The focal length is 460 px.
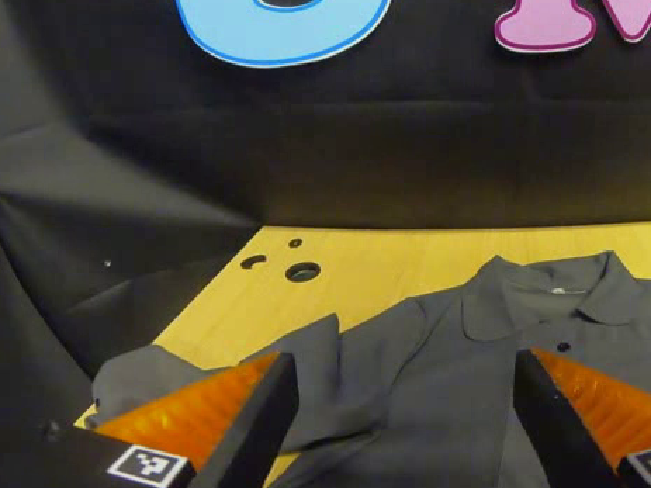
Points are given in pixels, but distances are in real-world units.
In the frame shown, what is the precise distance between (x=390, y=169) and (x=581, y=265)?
0.302m

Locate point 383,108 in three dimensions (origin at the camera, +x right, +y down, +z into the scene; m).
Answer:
(0.069, -0.189, 0.529)

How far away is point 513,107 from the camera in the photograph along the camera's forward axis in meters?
0.474

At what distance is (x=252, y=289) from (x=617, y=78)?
0.576 metres

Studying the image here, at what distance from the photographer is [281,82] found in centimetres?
53.7

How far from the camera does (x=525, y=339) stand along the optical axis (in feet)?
1.480

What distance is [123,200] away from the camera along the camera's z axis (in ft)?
2.497

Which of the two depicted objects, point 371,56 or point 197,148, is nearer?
point 371,56

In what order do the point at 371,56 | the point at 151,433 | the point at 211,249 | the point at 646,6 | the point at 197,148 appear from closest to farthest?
the point at 151,433
the point at 646,6
the point at 371,56
the point at 197,148
the point at 211,249

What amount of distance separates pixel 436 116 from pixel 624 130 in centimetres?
24.4

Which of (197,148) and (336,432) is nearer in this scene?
(336,432)

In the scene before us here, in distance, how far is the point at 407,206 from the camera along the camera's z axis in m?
0.660

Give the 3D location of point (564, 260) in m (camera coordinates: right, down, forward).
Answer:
(0.310, 0.037, 0.534)

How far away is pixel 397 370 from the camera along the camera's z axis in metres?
0.442

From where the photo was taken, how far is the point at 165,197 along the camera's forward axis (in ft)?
2.565

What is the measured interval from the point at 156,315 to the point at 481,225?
0.642m

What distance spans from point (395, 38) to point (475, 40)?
92 millimetres

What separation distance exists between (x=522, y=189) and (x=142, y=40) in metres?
0.589

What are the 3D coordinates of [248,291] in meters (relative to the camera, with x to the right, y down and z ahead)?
(-0.112, 0.081, 0.645)

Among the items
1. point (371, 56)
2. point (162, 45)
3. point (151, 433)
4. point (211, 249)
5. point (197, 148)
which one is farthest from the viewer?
point (211, 249)

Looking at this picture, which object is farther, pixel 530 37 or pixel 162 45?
pixel 162 45

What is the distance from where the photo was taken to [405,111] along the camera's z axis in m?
0.524

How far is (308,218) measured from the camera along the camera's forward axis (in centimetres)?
74.2
